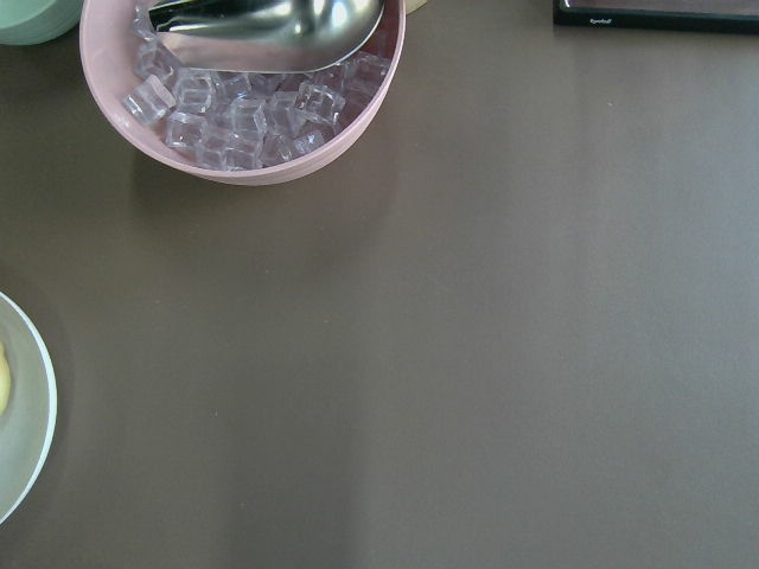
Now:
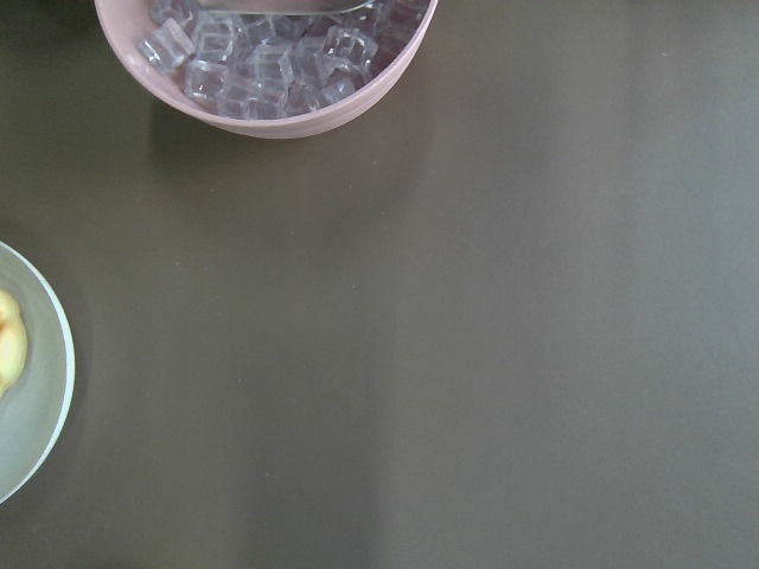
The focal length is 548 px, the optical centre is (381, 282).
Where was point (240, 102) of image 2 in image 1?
[217, 152]
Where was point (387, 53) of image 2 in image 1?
[354, 106]
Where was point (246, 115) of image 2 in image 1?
[223, 164]
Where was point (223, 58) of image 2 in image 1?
[202, 110]
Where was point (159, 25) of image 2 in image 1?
[142, 80]
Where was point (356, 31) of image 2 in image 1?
[325, 87]
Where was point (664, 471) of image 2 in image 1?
[622, 492]
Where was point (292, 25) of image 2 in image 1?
[266, 81]
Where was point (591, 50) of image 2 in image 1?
[543, 100]
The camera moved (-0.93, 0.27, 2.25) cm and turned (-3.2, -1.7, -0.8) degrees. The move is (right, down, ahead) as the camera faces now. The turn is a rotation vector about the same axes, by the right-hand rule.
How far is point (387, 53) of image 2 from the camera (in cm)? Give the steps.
Match in image 1: (354, 106)
Lens distortion: small
Without the rotation = (354, 106) rotated by (3.2, 1.7, 0.8) degrees = (373, 72)
Parallax in y = 72 - 53 = 19 px
Pixels from centre = 72 - 282 = -210 px
Depth = (focal length * move down - pixels from centre * move ahead) / parallax = (548 * 0.27 - (-210) * 2.25) / 19 = (147.96 - (-472.5)) / 19 = 620.46 / 19 = 32.7 cm
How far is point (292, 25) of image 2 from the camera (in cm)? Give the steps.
Match in image 1: (266, 81)
Lens distortion: small
Without the rotation = (266, 81) rotated by (3.2, 1.7, 0.8) degrees = (284, 45)
Parallax in y = 45 - 25 = 20 px
Pixels from centre = 45 - 282 = -237 px
Depth = (focal length * move down - pixels from centre * move ahead) / parallax = (548 * 0.27 - (-237) * 2.25) / 20 = (147.96 - (-533.25)) / 20 = 681.21 / 20 = 34.1 cm
